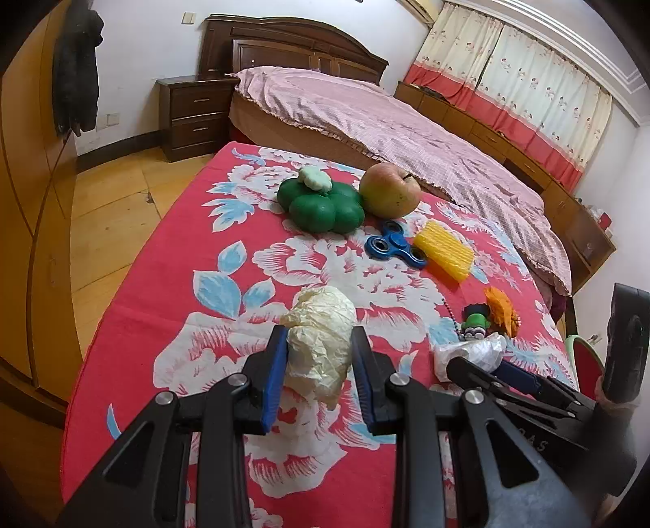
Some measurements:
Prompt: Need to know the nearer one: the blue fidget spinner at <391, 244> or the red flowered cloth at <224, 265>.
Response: The red flowered cloth.

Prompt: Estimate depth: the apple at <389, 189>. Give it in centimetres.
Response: Roughly 25.4 cm.

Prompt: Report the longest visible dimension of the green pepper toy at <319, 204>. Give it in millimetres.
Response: Roughly 91 mm.

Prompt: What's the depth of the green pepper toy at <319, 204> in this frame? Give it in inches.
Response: Roughly 9.2 in.

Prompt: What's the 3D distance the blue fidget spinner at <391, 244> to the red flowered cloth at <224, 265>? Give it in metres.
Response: Roughly 0.165 m.

